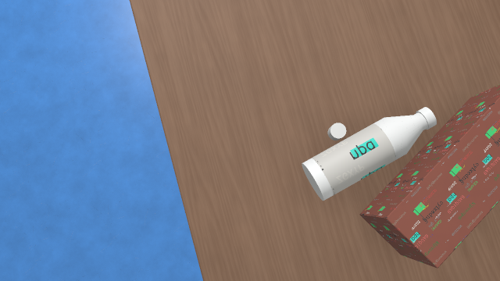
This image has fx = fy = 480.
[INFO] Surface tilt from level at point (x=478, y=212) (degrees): 0
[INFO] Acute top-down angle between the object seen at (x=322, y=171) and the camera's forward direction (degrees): 59
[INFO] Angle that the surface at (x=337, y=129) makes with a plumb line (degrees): 90
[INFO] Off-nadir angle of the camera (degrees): 7
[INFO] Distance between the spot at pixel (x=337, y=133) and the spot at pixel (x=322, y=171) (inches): 3
